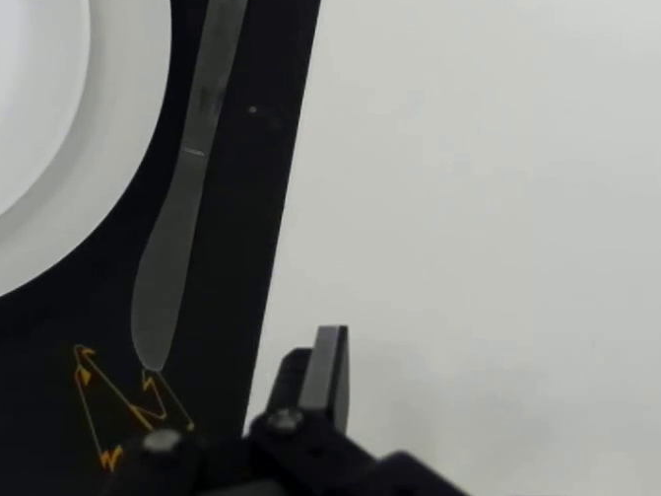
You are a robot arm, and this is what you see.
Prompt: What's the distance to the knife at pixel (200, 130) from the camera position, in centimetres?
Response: 30.2 centimetres.

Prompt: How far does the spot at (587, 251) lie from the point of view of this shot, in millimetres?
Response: 332 millimetres.

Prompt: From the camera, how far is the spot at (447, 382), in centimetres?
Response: 33.8 centimetres.

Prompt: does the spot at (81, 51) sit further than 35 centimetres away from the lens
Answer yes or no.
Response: No.

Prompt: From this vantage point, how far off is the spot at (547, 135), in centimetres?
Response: 31.9 centimetres.

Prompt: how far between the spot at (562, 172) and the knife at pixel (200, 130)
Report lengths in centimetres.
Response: 17.2 centimetres.

